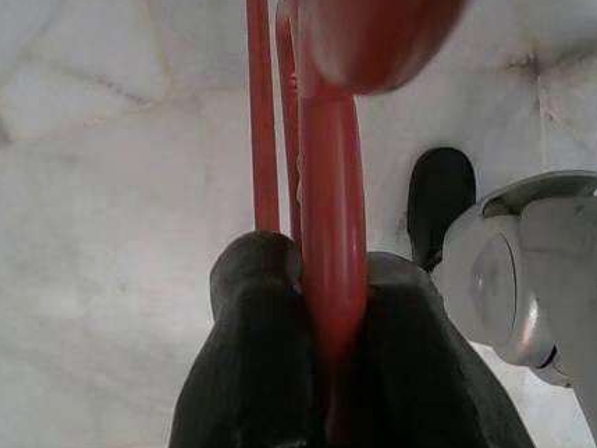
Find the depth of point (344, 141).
2.8 inches
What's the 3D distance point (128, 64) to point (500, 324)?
18.8 inches
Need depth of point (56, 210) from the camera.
25.2 inches
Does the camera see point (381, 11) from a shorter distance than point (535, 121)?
Yes
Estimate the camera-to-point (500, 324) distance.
12.6 inches
